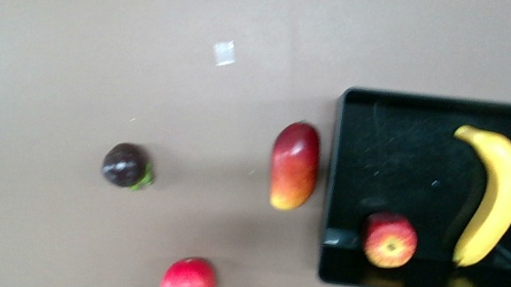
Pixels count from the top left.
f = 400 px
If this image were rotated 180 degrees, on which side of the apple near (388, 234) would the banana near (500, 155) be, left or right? Left
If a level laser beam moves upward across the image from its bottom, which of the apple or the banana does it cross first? The apple
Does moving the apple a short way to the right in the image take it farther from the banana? No
